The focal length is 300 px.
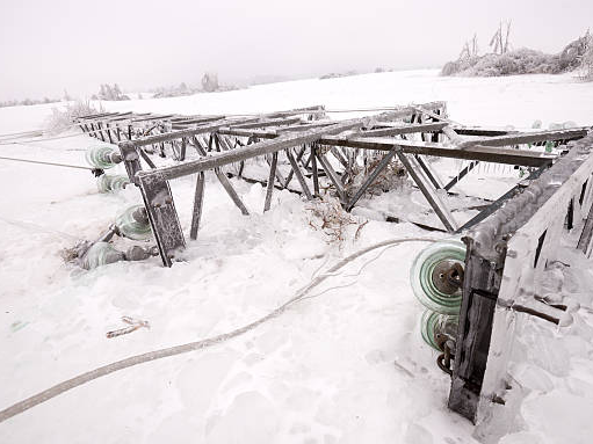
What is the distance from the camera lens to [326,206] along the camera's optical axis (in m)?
4.33

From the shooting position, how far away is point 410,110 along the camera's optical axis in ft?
20.9

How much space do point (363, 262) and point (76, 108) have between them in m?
24.6

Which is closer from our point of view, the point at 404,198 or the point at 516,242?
the point at 516,242

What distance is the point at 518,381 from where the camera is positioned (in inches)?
72.8

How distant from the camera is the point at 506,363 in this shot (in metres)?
1.72

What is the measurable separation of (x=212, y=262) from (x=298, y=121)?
4.42m

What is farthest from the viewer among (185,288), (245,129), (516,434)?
(245,129)

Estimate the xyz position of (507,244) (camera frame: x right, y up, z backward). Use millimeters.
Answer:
(839, -86, -1134)

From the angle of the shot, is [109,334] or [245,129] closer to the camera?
[109,334]

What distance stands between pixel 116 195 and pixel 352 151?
17.7ft

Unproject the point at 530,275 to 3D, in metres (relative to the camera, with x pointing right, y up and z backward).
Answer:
(1.25, -0.28, -1.52)

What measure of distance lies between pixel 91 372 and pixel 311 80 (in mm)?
34487

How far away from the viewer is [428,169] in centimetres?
455

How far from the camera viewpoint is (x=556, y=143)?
5409 millimetres

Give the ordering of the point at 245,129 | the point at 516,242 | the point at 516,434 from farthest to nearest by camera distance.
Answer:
the point at 245,129 → the point at 516,434 → the point at 516,242

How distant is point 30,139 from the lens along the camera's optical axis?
17.1 meters

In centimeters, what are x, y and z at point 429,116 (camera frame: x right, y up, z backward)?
(284, 224, -610)

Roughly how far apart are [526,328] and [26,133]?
2484 centimetres

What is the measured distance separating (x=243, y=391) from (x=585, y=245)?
3.45m

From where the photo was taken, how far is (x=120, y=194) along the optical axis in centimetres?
704

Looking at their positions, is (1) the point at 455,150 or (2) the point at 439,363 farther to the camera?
(1) the point at 455,150

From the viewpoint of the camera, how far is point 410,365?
84.3 inches
